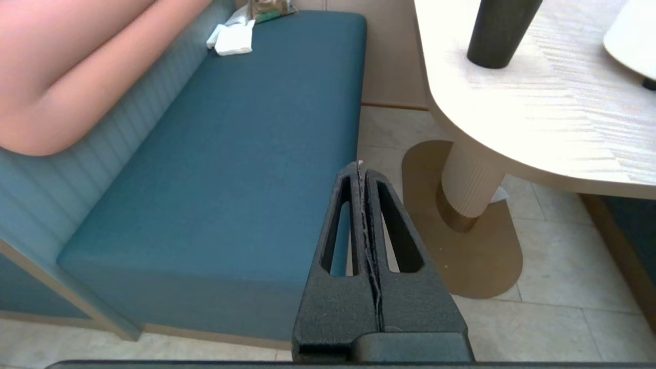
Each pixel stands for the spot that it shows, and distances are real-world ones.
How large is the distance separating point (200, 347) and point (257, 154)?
1.765 ft

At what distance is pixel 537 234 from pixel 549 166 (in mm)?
959

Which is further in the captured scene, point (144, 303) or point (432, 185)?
point (432, 185)

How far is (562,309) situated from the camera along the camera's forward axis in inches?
38.67

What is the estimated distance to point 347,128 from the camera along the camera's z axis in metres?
0.819

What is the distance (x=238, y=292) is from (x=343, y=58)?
2.522 ft

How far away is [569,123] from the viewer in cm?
39.9

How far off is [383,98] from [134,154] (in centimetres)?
114.1

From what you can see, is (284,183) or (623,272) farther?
(623,272)

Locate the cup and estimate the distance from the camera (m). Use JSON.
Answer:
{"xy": [499, 32], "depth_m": 0.441}

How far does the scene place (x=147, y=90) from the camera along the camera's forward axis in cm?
79.9

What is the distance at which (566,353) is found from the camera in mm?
903

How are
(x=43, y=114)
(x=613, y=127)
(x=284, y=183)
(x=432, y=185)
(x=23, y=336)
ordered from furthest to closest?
(x=432, y=185)
(x=23, y=336)
(x=284, y=183)
(x=43, y=114)
(x=613, y=127)

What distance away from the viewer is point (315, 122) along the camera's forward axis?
2.719 feet

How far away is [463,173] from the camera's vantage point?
3.304 feet

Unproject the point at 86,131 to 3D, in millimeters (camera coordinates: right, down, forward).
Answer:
(-419, -98, 576)

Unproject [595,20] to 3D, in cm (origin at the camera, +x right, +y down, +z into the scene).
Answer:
(48.6, -30.4, 60.3)

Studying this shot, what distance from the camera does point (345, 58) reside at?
3.432ft
